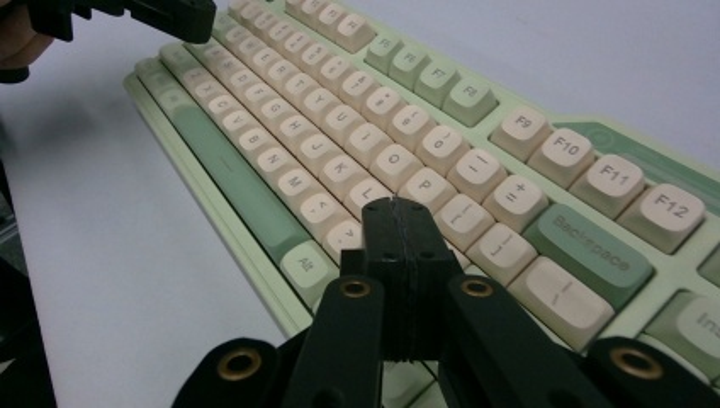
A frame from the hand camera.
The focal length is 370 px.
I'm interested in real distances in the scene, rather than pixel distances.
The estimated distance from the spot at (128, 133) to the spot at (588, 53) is 29.8 cm.
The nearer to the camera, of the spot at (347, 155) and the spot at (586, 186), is the spot at (586, 186).
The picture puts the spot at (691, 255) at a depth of 11.9 cm.
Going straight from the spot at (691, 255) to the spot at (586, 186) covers 3.7 cm.
